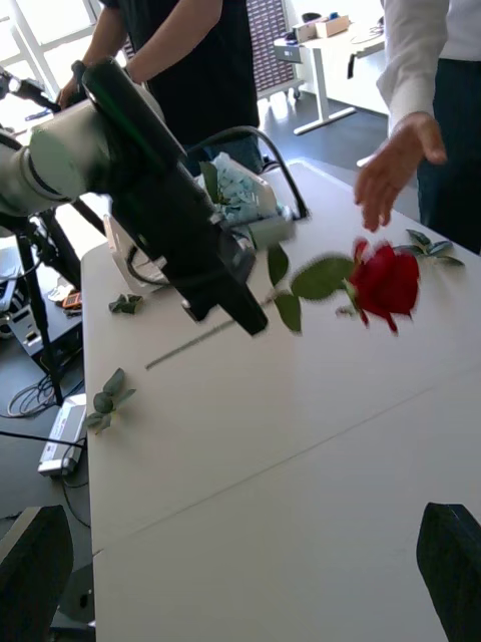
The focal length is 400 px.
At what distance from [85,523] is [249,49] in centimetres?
158.2

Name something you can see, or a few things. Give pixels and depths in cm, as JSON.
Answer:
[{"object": "rose", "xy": [385, 283], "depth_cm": 35.4}]

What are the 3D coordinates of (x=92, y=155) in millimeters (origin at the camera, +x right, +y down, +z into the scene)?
(-122, -142, 333)

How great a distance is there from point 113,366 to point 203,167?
46.2cm

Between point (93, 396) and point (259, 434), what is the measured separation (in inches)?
12.46

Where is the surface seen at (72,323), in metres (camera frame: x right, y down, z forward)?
(-0.810, 0.006, 1.957)

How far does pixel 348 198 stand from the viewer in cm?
95.5

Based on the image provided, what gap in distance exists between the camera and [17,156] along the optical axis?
367 millimetres

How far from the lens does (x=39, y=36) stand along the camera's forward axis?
315.6 centimetres

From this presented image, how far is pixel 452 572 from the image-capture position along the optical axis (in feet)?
0.276

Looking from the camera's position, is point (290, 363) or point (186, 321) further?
point (186, 321)

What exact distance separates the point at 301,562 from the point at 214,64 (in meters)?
1.167

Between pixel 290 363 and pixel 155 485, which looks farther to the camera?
pixel 290 363

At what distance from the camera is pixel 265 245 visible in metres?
0.380

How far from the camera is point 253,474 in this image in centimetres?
50.2

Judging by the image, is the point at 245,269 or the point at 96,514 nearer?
the point at 245,269

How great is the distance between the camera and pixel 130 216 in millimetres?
361

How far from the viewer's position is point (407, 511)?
42.2 centimetres
